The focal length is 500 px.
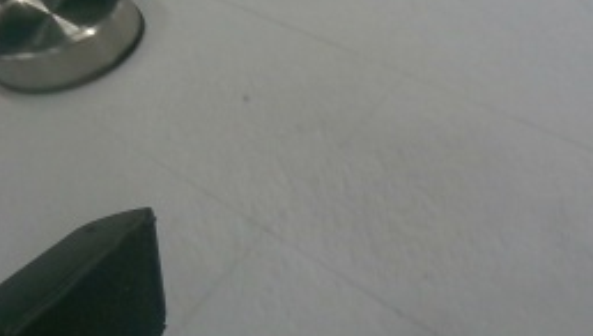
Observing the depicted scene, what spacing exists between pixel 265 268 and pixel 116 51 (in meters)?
0.135

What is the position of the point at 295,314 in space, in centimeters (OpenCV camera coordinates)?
(0.0, 4.7, 15.9)

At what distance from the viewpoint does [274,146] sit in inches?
8.01

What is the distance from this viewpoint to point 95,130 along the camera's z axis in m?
0.225

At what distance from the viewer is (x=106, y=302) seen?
7.3cm

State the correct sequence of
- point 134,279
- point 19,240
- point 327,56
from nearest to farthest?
point 134,279, point 19,240, point 327,56

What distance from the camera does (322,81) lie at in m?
0.221

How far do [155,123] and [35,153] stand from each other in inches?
1.96

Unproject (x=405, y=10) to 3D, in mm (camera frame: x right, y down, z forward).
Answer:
(54, -77, 243)

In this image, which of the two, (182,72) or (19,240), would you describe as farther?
(182,72)

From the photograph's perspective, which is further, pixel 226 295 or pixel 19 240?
pixel 19 240

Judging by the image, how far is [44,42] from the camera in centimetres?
23.6

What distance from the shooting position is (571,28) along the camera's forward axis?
8.55 inches

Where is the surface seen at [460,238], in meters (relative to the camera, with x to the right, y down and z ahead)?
(0.056, 0.024, 0.164)

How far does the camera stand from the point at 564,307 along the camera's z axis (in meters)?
0.144

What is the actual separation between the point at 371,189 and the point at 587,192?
0.077 m

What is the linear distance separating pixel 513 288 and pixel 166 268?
0.383ft

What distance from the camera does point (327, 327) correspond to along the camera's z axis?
0.508 ft

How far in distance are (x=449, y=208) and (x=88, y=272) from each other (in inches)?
5.14

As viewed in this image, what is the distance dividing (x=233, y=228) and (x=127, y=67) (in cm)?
10.8

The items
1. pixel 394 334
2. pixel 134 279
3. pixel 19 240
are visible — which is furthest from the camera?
pixel 19 240

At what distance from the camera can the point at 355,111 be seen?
0.681 ft

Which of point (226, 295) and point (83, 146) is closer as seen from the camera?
point (226, 295)
